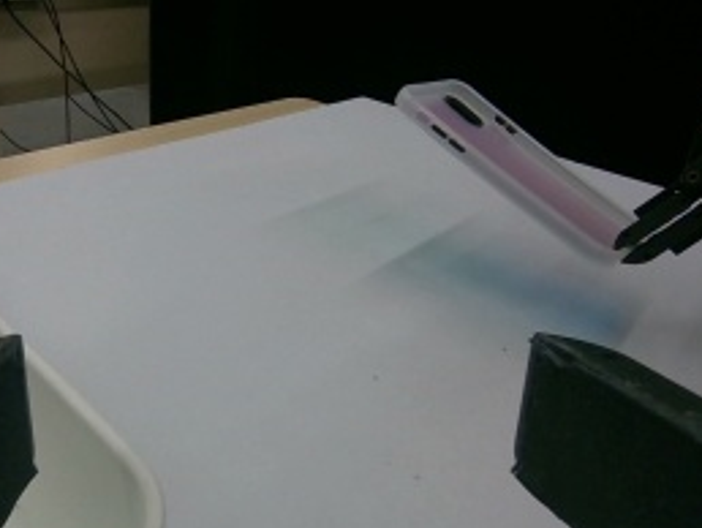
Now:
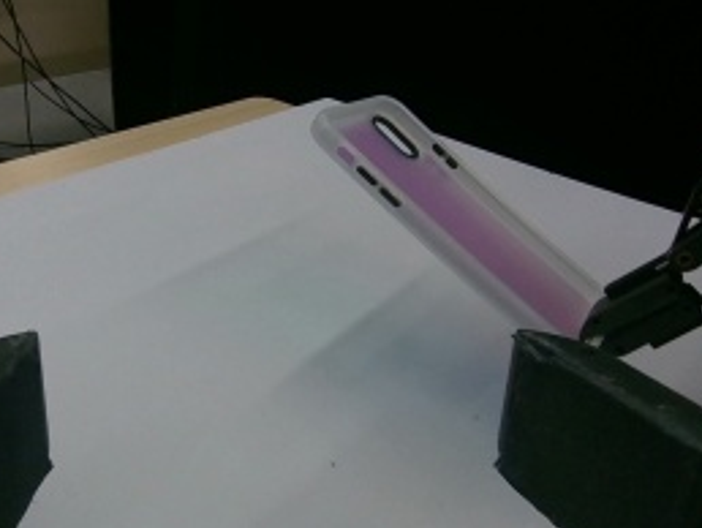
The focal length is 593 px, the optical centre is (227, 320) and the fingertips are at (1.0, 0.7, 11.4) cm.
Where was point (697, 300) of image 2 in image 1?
out of view
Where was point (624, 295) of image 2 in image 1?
[649, 211]
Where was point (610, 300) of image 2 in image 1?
[638, 218]
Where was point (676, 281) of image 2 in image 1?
[688, 195]
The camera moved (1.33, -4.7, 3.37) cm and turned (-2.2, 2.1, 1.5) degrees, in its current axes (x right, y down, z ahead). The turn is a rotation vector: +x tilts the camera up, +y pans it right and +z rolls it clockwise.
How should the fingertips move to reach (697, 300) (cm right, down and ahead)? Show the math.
Same point in image 1: out of view, so can't triangulate
Estimated depth ≈ 22.0 cm
Right of the camera ≈ 17.7 cm
Down from the camera ≈ -0.7 cm
From the fingertips = (right, down, depth) − fingertips = (17.7, -0.7, 22.0) − (1.0, 0.7, 11.4) = (16.7, -1.4, 10.6) cm
Is that point where the fingertips would close? no
